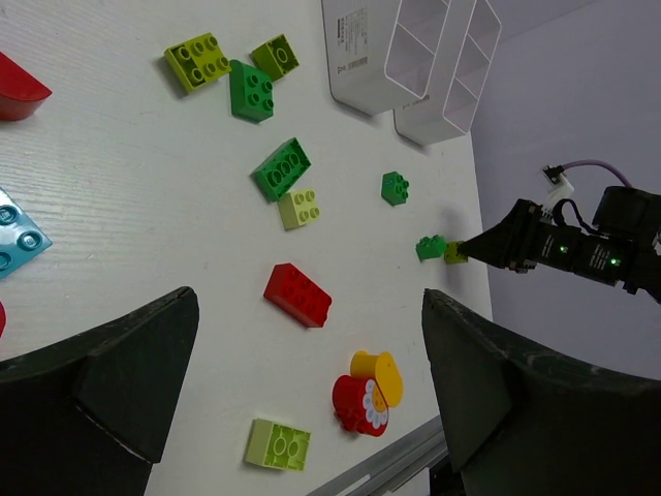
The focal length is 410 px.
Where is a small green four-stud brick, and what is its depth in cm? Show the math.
Pixel: (394, 185)
Endpoints: (393, 205), (396, 172)
Span in the image = sqrt((396 - 393)^2 + (205 - 172)^2) = 33 px
True span: about 4.2 cm
Distance from the camera = focal length * true span / span in the image = 410 * 4.2 / 33 = 52.2 cm
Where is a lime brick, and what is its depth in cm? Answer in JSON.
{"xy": [198, 62], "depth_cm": 30.2}
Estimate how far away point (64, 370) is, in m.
0.074
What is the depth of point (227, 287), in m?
0.320
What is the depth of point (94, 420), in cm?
8.4
